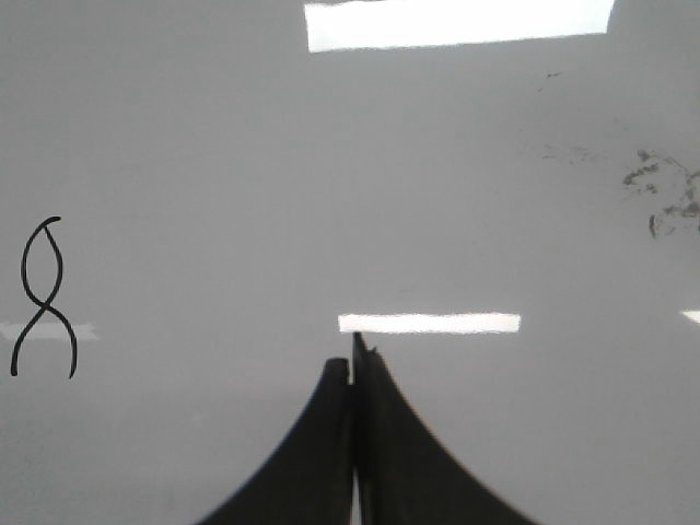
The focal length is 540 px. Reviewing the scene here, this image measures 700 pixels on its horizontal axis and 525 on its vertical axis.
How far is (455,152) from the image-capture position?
358 millimetres

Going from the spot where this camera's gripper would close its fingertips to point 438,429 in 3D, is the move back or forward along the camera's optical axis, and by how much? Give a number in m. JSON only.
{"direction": "forward", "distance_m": 0.214}

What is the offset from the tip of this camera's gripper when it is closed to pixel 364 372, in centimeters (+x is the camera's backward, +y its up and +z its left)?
(1.2, 0.8, -0.1)

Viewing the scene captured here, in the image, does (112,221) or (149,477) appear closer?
(149,477)

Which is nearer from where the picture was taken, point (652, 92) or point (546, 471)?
point (546, 471)

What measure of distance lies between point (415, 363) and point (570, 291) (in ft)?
0.350

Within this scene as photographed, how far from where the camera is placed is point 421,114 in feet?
1.194

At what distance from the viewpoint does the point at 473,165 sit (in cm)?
35.6

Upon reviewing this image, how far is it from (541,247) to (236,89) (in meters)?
0.231

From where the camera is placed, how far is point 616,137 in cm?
35.2

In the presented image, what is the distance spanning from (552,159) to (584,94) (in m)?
0.049

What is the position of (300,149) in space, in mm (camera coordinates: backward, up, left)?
(-366, 68, 32)

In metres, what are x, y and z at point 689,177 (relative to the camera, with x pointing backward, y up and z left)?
(-0.344, 0.046, -0.217)

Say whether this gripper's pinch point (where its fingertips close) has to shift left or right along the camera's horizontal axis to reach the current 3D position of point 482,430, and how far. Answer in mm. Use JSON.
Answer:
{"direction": "right", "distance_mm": 80}

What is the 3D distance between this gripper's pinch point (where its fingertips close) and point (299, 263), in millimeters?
241

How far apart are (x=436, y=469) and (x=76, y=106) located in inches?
15.53

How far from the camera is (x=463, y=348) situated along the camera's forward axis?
13.28 inches

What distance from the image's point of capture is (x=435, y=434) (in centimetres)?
33.0

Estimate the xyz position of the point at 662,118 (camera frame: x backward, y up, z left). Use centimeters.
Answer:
(-35.2, 8.5, -20.4)

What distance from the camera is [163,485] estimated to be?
0.338 m

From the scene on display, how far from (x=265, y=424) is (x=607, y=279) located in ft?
0.762

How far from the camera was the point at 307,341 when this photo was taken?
1.133 ft

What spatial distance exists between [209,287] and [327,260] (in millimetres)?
80

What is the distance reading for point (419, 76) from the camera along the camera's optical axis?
0.368m
